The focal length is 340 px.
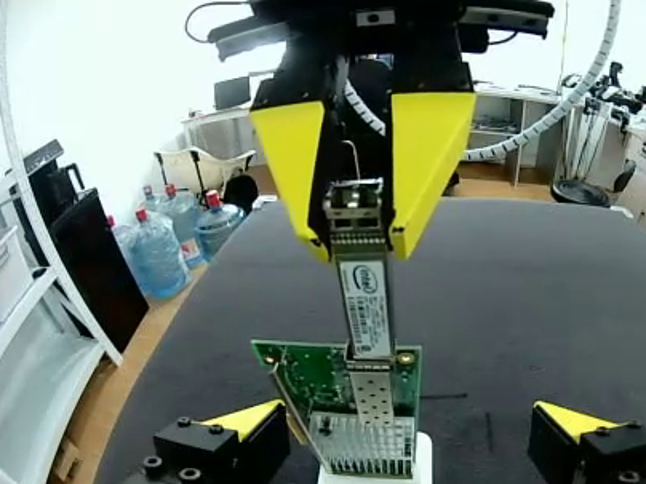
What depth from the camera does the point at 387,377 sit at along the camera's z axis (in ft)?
0.36

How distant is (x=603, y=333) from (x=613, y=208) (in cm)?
35.1

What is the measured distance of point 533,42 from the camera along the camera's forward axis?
1.95m

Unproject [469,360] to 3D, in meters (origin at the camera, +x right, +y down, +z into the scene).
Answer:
(0.127, 0.105, 0.264)

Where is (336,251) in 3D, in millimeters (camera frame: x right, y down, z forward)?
(3, 2, 83)

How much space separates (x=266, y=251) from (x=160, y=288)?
1.45 metres

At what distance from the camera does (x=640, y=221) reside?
1.20 m

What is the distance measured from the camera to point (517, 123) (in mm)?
2108

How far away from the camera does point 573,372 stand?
220 mm

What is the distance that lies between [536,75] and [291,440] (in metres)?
2.90

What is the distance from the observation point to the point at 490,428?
0.20m

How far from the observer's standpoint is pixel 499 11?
97mm

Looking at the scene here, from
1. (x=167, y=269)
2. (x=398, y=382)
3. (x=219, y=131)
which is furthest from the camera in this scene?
(x=219, y=131)

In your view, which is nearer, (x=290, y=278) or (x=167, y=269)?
(x=290, y=278)

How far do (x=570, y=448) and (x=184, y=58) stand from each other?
3.04 metres

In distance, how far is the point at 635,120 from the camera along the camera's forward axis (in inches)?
47.37

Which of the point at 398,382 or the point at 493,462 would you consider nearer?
the point at 398,382

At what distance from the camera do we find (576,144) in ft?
5.97

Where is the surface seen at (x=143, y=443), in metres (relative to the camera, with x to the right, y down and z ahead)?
(-0.181, 0.171, 0.240)

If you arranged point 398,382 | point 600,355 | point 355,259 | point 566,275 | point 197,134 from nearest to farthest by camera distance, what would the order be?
1. point 355,259
2. point 398,382
3. point 600,355
4. point 566,275
5. point 197,134

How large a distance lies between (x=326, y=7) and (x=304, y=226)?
0.09 metres

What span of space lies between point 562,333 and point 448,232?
21.7 cm

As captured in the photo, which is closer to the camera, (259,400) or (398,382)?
(398,382)
